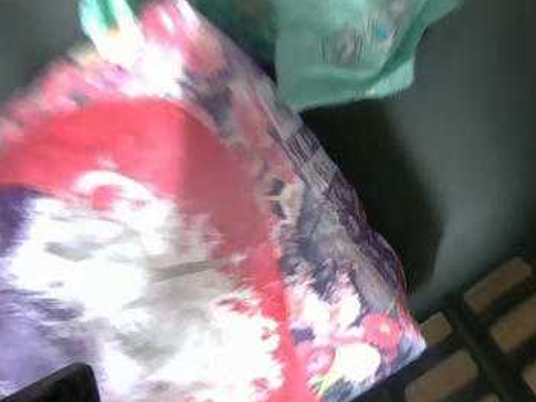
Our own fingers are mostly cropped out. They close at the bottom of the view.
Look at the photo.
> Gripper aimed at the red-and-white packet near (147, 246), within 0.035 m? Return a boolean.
False
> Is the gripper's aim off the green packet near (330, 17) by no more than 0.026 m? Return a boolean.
False
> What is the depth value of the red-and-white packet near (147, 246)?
0.134 m
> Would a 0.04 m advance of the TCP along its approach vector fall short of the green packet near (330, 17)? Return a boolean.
True
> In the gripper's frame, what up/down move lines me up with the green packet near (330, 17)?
Up by 0.061 m
